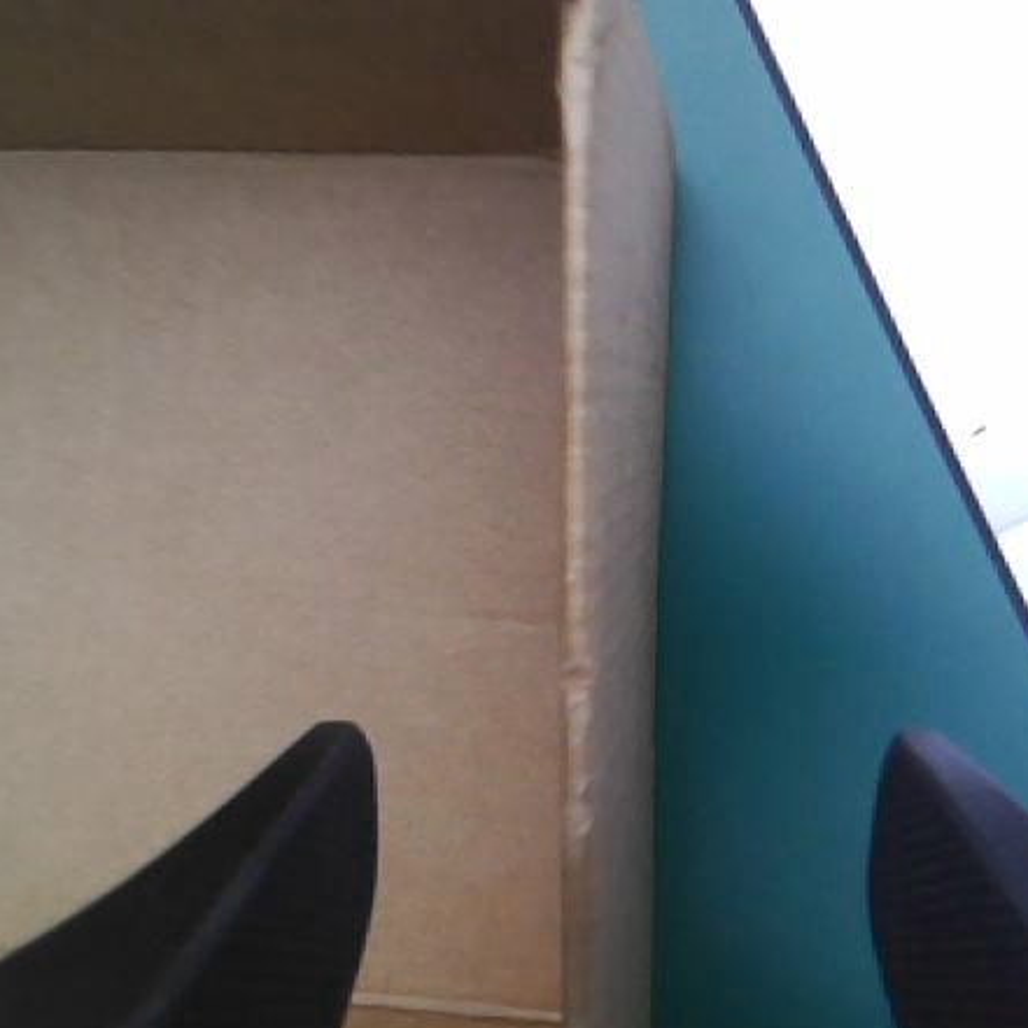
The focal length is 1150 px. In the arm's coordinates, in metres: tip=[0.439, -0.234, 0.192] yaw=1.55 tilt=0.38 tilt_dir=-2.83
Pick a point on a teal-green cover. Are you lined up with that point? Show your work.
Teal-green cover: pixel (800, 586)
Where the gripper would land: (687, 662)
Offset right in the picture: about 0.023 m
Offset up in the picture: about 0.015 m
Picture right, in the arm's axes = (cos(yaw), sin(yaw)) = (cos(1.55), sin(1.55)) = (0.021, 1.000)
Picture up, in the arm's axes = (-sin(yaw), cos(yaw)) = (-1.000, 0.021)
Move = offset right * picture right + offset up * picture up = 0.023 * (0.021, 1.000) + 0.015 * (-1.000, 0.021) = (-0.015, 0.023) m
Goal = tip + move = (0.439, -0.234) + (-0.015, 0.023) = (0.424, -0.211) m
Length of the move = sqrt((-0.015)^2 + 0.023^2) = 0.027 m
Lined up (within 0.02 m)? 0.027 >= 0.02, so no
